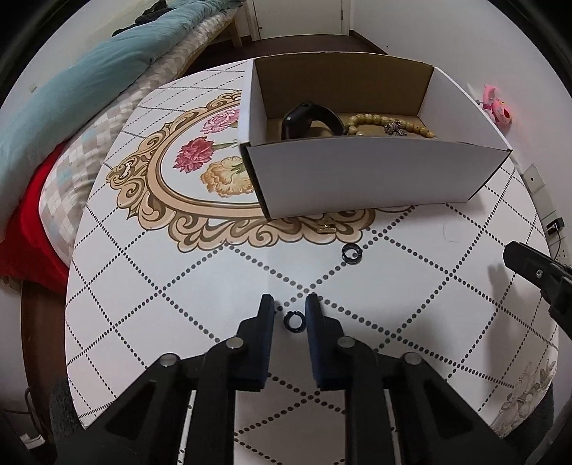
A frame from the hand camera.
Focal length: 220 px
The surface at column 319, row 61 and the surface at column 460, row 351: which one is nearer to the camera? The surface at column 460, row 351.
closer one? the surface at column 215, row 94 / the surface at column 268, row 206 The surface at column 268, row 206.
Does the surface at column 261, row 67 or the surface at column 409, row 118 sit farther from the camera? The surface at column 409, row 118.
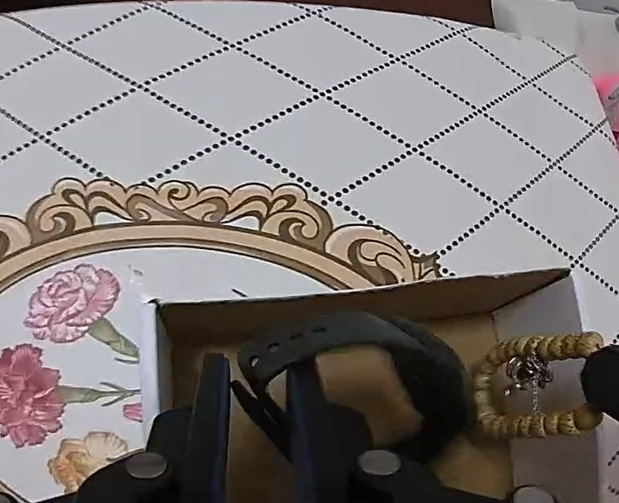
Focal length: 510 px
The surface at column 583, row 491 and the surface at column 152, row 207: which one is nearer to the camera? The surface at column 583, row 491.
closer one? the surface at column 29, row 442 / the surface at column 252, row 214 The surface at column 29, row 442.
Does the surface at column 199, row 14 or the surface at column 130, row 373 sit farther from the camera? The surface at column 199, row 14.
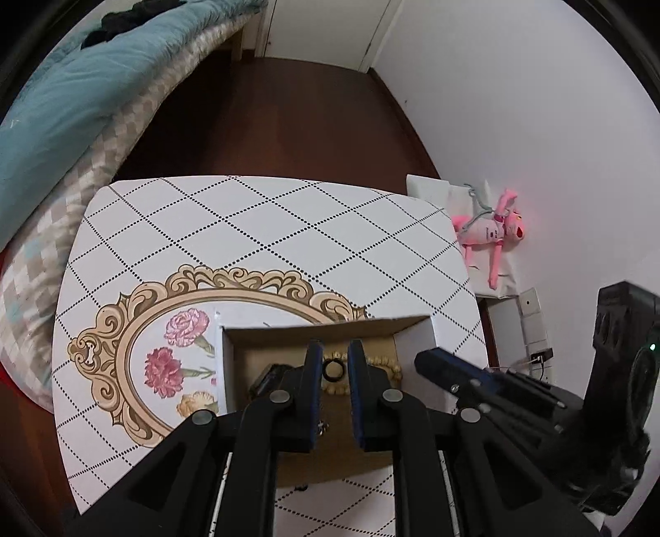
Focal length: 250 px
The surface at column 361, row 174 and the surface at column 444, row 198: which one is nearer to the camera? The surface at column 444, row 198.
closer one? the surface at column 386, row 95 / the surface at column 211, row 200 The surface at column 211, row 200.
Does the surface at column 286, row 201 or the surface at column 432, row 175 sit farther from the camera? The surface at column 432, row 175.
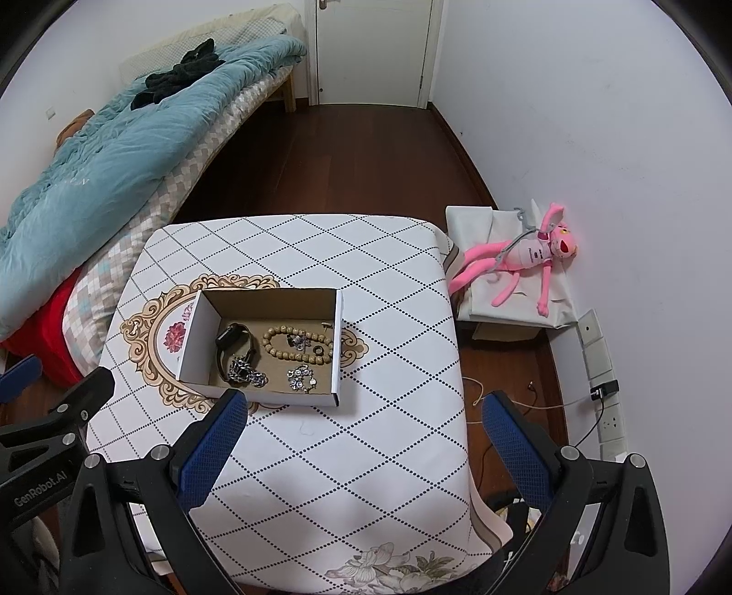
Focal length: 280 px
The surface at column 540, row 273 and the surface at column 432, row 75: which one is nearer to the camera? The surface at column 540, row 273.
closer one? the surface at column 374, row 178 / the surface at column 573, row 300 The surface at column 573, row 300.
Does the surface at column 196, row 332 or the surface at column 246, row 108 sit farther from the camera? The surface at column 246, row 108.
